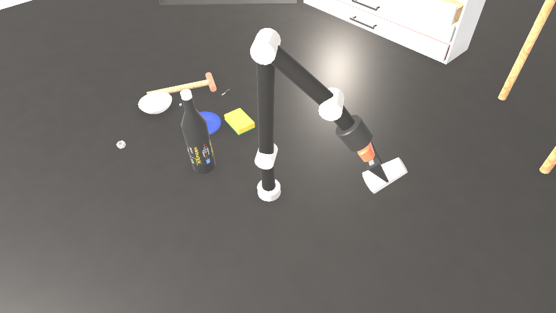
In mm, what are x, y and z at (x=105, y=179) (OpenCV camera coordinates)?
(-568, 77, 1220)

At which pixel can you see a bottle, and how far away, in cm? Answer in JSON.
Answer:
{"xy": [197, 136], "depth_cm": 110.6}

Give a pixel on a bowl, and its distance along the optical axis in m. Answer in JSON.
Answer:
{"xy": [155, 102], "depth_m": 1.492}

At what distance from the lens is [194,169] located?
4.022ft

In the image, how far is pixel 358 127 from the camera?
88.3 cm

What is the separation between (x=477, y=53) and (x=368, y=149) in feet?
3.695

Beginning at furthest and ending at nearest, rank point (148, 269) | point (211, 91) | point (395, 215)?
point (211, 91), point (395, 215), point (148, 269)

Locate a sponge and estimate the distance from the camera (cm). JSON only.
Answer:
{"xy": [239, 122], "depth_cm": 135.5}

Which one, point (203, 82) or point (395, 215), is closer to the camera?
point (395, 215)

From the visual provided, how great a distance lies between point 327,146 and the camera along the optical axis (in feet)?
4.253

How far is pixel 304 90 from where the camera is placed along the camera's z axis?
83.8 centimetres

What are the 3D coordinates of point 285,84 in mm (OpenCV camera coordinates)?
(30, -301, 1558)

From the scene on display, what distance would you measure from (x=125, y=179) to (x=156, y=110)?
0.355m

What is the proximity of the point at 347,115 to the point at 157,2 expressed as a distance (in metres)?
1.745

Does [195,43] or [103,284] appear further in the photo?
[195,43]

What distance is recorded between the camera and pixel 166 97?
1488mm

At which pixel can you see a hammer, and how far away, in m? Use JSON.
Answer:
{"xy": [190, 86], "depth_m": 1.538}

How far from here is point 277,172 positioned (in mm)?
1219

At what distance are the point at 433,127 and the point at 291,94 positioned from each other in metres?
0.552

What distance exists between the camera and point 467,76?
61.44 inches

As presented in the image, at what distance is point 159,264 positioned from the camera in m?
1.003
